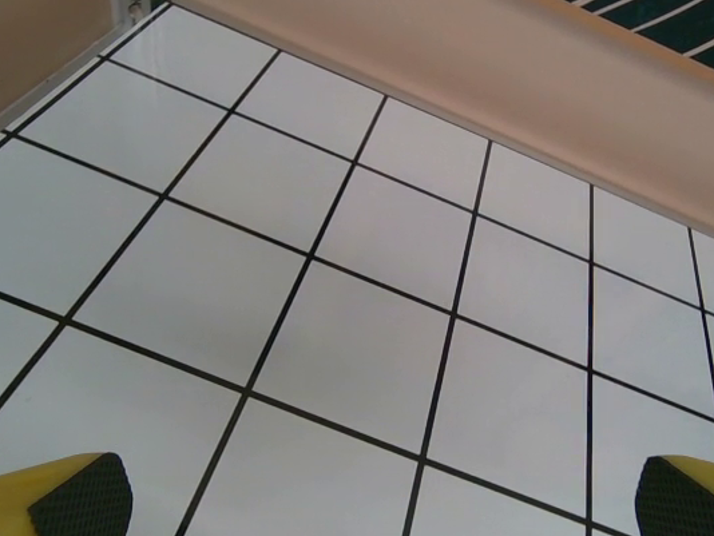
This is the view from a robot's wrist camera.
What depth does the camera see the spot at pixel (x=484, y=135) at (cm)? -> 47.0 cm
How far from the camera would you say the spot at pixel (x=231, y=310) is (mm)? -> 303 mm
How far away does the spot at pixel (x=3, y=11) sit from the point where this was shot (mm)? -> 352 mm
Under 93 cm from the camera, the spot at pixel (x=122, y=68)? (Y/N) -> Y
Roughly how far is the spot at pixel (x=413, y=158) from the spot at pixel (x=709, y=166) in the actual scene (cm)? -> 27.4 cm
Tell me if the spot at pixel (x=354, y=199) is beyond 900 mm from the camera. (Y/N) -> N
